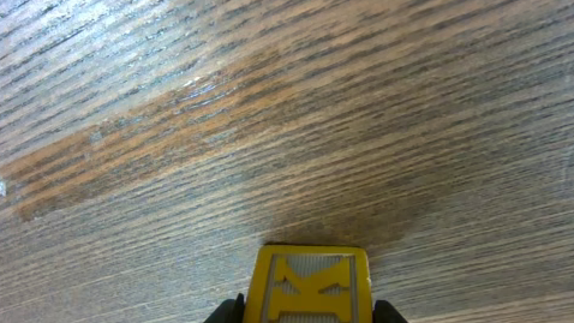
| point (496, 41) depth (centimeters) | 7.3 |
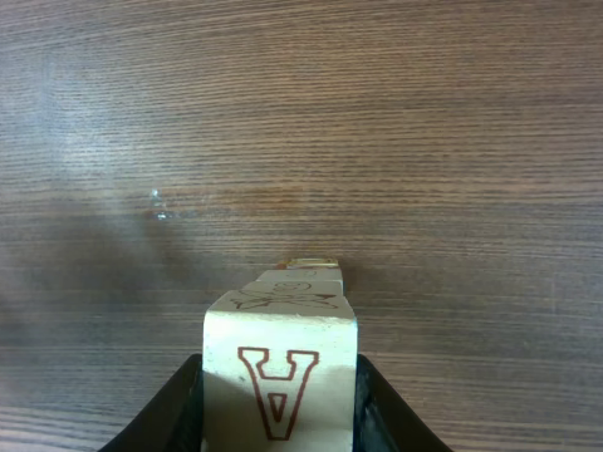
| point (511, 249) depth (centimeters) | 22.3 |
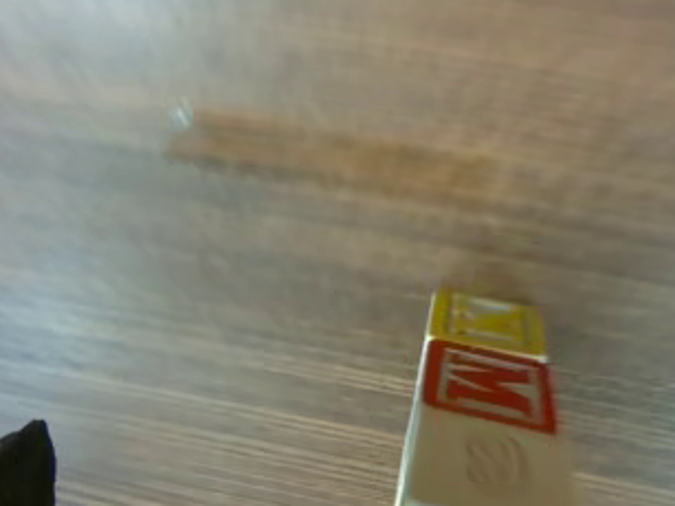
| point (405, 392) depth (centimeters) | 20.6 |
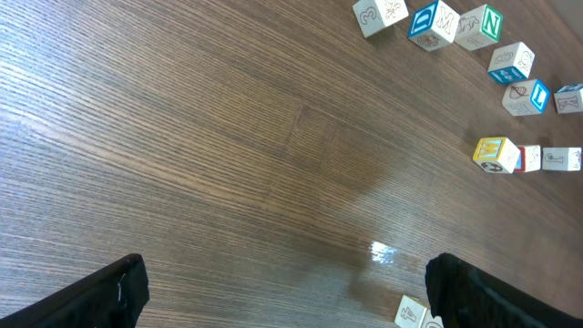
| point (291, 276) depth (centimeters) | 25.3 |
